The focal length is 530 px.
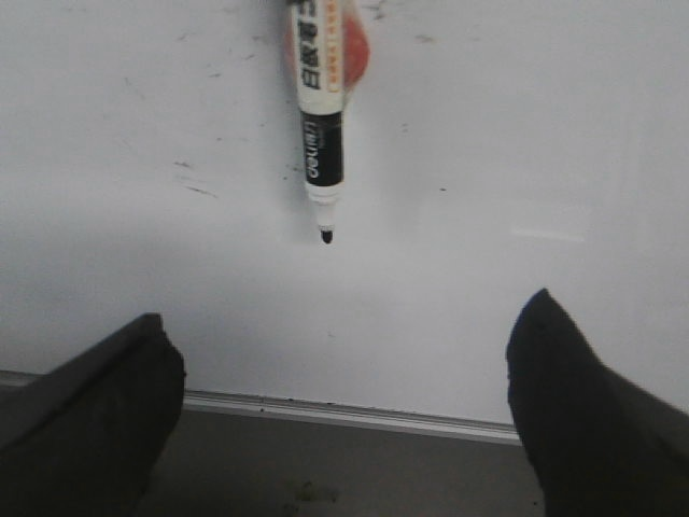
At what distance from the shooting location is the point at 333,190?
195 mm

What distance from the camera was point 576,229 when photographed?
0.753 feet

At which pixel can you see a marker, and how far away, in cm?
(322, 107), 17.6 cm

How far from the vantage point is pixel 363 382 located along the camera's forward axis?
30.6cm

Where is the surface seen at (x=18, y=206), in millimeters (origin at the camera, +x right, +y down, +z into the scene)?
(-148, -13, 242)

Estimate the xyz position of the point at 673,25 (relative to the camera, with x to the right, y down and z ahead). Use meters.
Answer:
(0.112, -0.072, 0.182)

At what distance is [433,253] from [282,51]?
11.1 cm

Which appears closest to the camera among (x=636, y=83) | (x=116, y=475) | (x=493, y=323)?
(x=116, y=475)

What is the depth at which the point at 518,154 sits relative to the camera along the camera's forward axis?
21.1 cm

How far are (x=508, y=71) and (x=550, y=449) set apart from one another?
0.15 meters

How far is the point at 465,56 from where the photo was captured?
190 millimetres

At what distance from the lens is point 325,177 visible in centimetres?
19.1

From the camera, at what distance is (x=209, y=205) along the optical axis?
0.776 feet

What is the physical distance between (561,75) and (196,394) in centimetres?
26.0

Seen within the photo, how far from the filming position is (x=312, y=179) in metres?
0.19

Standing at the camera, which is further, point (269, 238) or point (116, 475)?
point (269, 238)

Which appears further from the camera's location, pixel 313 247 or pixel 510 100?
pixel 313 247

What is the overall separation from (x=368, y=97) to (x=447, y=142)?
0.04 meters
